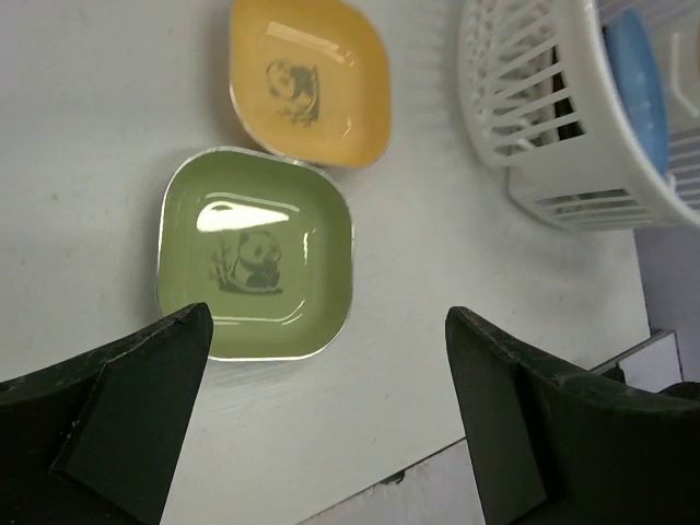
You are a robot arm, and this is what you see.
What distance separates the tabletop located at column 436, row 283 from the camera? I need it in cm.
43.3 cm, roughly.
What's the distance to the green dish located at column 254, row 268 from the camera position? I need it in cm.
Close to 32.8 cm.
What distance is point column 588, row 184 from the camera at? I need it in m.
It's about 0.412 m away.
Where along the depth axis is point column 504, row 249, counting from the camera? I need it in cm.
About 49.6 cm.
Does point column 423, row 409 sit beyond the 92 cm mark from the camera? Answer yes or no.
No
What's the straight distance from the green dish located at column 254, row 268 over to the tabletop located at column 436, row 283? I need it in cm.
Roughly 19.4 cm in a straight line.
